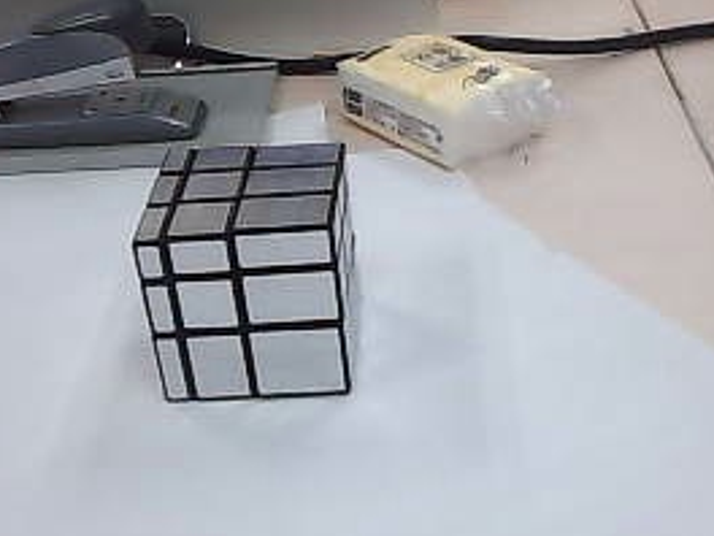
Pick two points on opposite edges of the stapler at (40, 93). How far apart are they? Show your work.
Physical size: about 5.2 cm
Edges: (38, 23), (43, 147)
Size in the image = sqrt((43 - 38)^2 + (147 - 23)^2) = 124 px
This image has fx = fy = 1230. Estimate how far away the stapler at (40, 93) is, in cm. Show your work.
Depth = focal length * physical size / size in the image = 1230 * 5.2 / 124 = 51.6 cm
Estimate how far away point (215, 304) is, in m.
0.351
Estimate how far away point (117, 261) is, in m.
0.445
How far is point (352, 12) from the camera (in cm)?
58.6
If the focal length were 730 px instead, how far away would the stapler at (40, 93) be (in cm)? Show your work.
Depth = focal length * physical size / size in the image = 730 * 5.2 / 124 = 30.6 cm
